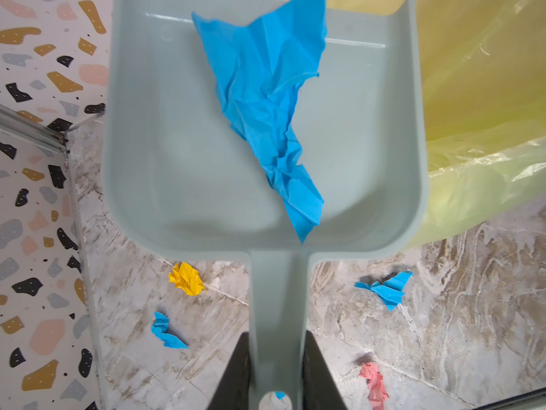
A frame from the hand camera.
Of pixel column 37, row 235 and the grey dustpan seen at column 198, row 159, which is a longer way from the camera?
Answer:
Pixel column 37, row 235, it's more distant.
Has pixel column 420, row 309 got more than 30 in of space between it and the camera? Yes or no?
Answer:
no
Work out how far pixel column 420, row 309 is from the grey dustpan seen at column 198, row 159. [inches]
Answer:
The distance is about 15.4 in.
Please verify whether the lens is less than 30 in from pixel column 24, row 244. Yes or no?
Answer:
yes
